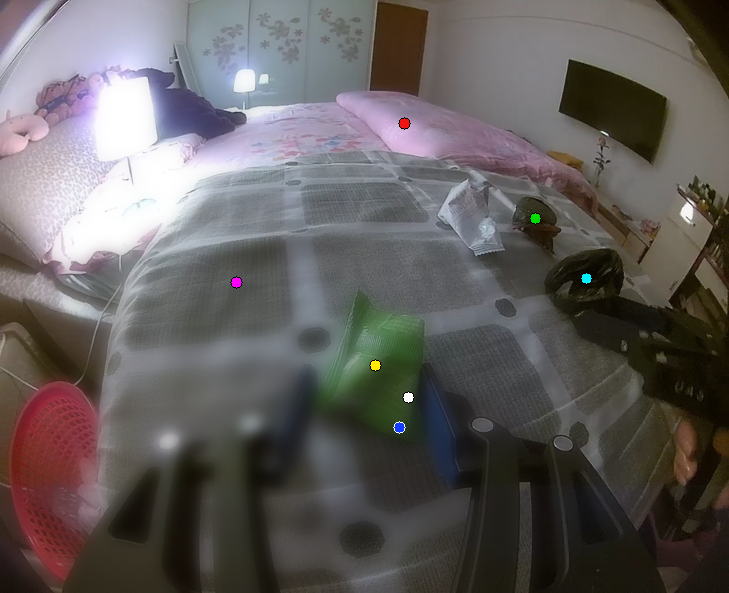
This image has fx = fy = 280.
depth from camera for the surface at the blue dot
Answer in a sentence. The range from the camera to the surface at the blue dot is 105 millimetres.
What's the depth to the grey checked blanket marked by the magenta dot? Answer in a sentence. The camera is separated from the grey checked blanket marked by the magenta dot by 164 millimetres.
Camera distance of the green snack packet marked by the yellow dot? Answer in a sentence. The depth of the green snack packet marked by the yellow dot is 108 millimetres.
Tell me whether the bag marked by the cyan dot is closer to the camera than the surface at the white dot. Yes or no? no
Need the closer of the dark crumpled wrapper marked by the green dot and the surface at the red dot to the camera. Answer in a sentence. Between the dark crumpled wrapper marked by the green dot and the surface at the red dot, the one that comes first in depth is the dark crumpled wrapper marked by the green dot.
